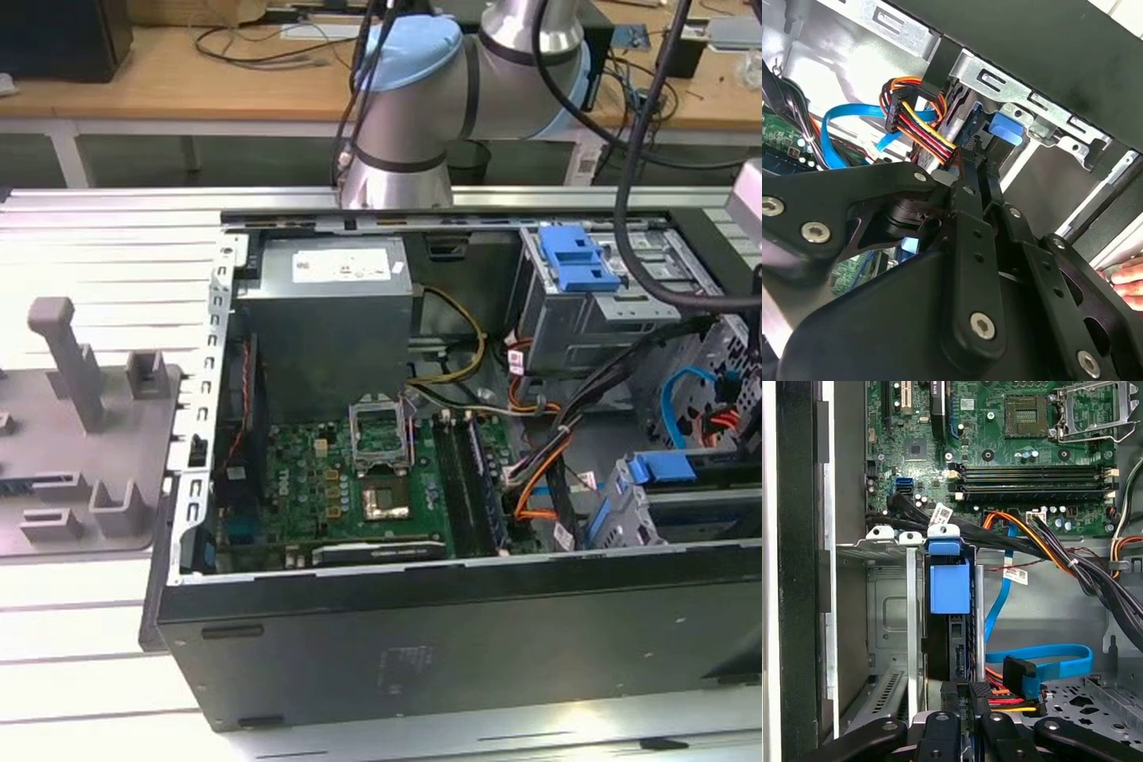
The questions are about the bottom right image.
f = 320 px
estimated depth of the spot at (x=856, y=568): 28 centimeters
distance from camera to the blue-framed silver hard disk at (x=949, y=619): 17 centimeters
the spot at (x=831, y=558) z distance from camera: 16 centimeters
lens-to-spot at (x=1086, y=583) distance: 25 centimeters
